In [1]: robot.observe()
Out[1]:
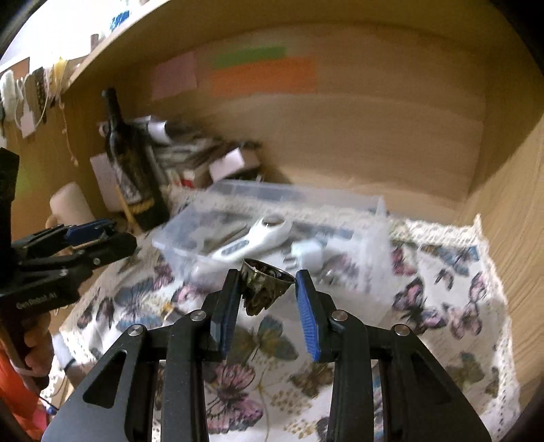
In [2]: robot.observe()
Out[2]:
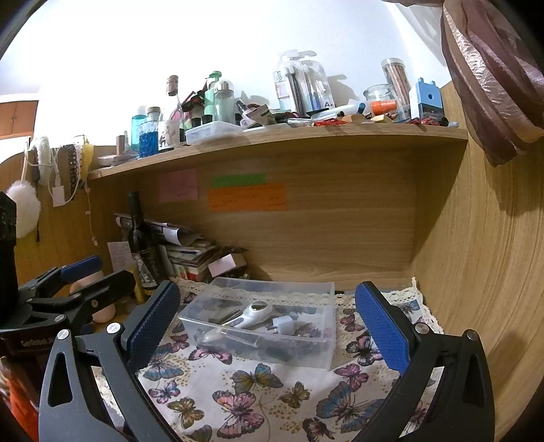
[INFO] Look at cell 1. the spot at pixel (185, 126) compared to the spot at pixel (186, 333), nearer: The spot at pixel (186, 333).
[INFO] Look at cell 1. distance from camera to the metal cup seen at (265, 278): 111 mm.
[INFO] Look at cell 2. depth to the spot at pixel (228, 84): 350 mm.
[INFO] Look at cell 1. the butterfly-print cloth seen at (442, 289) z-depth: 197 mm.
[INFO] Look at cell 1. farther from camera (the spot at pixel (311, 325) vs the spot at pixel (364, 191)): The spot at pixel (364, 191).
